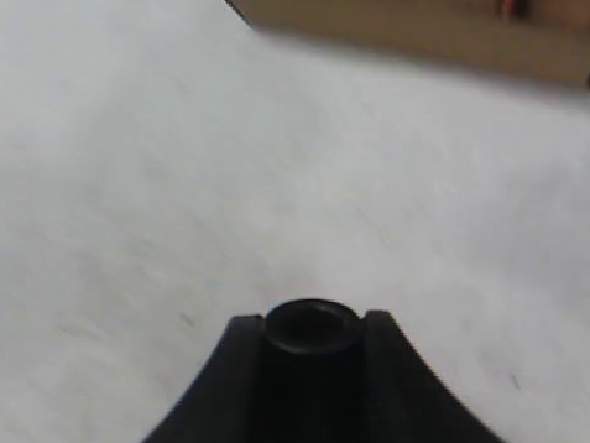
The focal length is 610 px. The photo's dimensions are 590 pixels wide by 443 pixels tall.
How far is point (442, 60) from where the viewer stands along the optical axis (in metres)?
0.304

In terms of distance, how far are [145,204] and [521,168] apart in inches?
7.79

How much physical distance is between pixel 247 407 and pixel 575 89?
24.8cm

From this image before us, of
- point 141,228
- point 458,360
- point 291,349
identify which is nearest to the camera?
point 291,349

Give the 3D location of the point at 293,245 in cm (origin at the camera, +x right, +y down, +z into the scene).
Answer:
(-0.1, 1.2, 30.9)

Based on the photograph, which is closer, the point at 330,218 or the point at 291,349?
the point at 291,349

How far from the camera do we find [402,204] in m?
0.295

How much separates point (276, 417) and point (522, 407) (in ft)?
0.627

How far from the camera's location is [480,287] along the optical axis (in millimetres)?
277

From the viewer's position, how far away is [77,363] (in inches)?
13.14

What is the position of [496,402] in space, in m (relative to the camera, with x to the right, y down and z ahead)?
(0.086, 0.077, 0.266)

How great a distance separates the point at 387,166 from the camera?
0.300 m

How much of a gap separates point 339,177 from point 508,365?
0.116 m

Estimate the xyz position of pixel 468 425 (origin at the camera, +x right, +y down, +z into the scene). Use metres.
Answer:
(0.022, 0.026, 0.080)

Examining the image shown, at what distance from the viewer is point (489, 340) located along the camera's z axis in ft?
0.892

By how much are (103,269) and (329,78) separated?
0.162m

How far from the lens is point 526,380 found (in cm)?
26.4

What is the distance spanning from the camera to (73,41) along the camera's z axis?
1.218 ft

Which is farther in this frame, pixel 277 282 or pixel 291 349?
pixel 277 282

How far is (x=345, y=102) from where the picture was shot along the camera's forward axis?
0.314 metres

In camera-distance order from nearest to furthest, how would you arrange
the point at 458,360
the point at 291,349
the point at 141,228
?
the point at 291,349 < the point at 458,360 < the point at 141,228

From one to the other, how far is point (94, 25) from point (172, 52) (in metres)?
0.059
